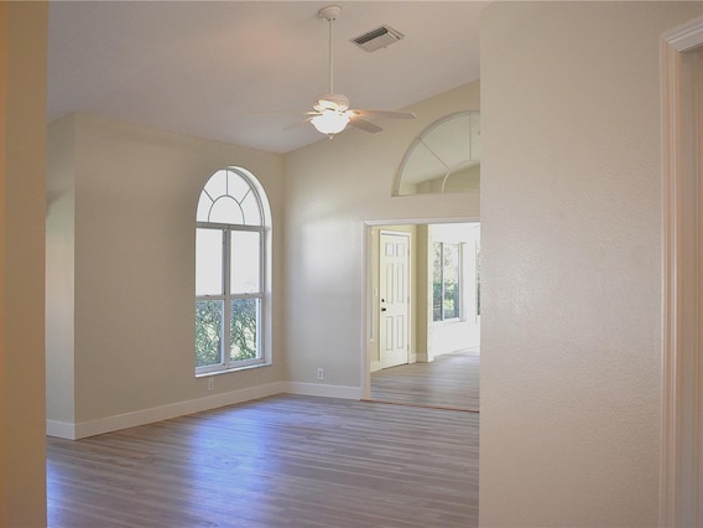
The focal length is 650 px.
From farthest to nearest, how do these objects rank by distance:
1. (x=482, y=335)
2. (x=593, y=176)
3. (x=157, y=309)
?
(x=157, y=309), (x=482, y=335), (x=593, y=176)

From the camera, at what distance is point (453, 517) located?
397 cm

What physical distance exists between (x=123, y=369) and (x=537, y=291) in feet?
16.6

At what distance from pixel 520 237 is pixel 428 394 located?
235 inches

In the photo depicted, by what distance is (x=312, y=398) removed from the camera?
7.85 meters

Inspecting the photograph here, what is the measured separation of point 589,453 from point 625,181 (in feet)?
2.76

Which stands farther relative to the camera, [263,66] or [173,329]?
[173,329]

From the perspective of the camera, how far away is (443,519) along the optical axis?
12.9 ft

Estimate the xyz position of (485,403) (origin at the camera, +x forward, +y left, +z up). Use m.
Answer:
(2.38, -0.49, -0.51)

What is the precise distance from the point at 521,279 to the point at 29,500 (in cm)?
182

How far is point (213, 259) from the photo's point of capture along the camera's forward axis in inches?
296

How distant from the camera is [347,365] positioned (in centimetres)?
784

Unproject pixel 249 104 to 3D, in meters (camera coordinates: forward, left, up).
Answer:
(6.46, 1.01, 1.57)

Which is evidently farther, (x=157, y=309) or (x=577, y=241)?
(x=157, y=309)

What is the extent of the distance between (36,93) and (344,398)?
19.9 ft

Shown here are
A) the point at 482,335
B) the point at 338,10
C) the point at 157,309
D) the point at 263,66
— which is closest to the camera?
the point at 482,335

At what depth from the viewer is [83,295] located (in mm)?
5939

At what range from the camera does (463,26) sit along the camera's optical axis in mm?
5535

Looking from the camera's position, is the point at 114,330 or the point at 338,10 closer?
the point at 338,10

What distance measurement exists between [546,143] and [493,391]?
35.3 inches

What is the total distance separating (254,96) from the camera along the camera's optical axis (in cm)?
627

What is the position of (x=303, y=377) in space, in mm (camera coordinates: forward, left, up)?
(8165, 595, -1417)

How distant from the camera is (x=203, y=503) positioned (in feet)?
13.8
